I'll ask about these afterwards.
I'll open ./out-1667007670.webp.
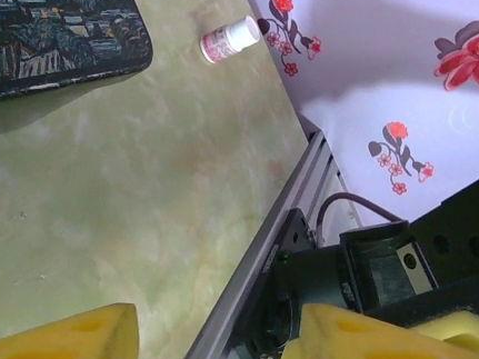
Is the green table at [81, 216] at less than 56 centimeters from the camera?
yes
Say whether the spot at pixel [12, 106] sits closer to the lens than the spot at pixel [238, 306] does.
yes
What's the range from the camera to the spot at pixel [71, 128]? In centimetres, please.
around 24.8 centimeters
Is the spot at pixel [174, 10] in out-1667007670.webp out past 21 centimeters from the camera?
yes
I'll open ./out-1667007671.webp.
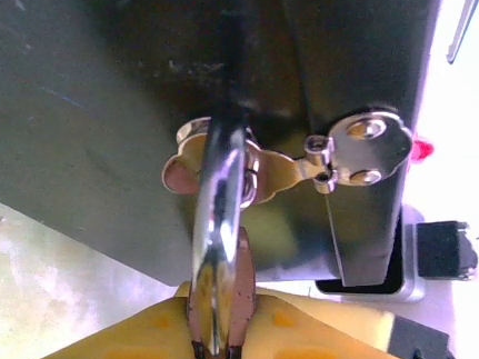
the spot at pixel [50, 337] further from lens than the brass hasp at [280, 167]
yes
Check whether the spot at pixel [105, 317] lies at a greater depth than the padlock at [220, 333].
yes
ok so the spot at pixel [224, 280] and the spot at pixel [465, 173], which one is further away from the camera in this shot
the spot at pixel [465, 173]
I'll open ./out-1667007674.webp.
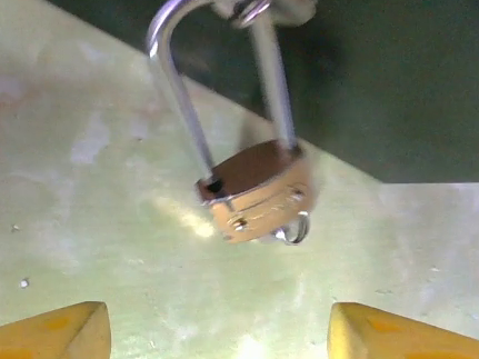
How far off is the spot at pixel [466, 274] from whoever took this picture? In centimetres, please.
around 21.4 centimeters
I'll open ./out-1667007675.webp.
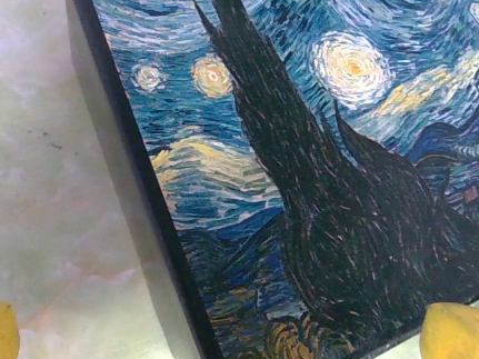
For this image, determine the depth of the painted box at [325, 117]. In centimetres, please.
around 15.2 centimeters
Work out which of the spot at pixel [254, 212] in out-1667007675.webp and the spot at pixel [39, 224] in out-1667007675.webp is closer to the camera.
the spot at pixel [254, 212] in out-1667007675.webp
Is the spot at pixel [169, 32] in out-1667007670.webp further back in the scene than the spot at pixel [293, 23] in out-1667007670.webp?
no
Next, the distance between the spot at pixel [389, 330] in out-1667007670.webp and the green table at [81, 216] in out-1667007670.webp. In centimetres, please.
around 19.7 centimeters
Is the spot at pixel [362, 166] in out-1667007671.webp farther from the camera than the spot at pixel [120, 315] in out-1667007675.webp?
no
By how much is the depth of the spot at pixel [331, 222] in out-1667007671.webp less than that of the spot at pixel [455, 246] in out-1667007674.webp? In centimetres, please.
11.0 centimeters
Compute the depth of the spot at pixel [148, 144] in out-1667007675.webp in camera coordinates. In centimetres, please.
around 13.1 centimeters
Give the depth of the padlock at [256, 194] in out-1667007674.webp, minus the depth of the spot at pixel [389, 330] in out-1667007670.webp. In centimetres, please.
3.0 centimeters
